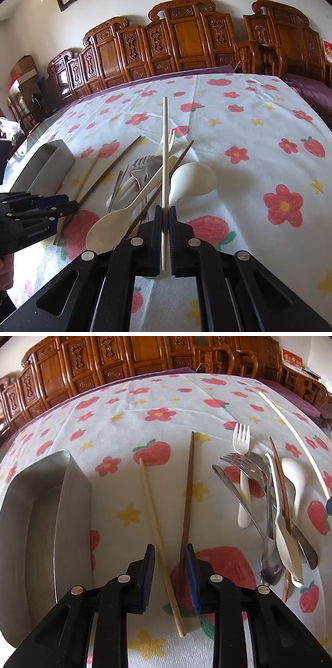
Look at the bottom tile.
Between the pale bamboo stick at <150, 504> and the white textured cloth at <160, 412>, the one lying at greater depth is the white textured cloth.
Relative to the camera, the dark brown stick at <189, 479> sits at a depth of 17 cm.
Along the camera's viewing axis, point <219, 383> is 35 cm out.
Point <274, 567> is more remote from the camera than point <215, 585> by 4 cm.
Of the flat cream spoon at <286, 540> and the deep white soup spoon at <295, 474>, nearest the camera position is the flat cream spoon.
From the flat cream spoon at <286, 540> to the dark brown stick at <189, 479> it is 12 cm.
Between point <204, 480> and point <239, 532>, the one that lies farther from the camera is point <204, 480>.
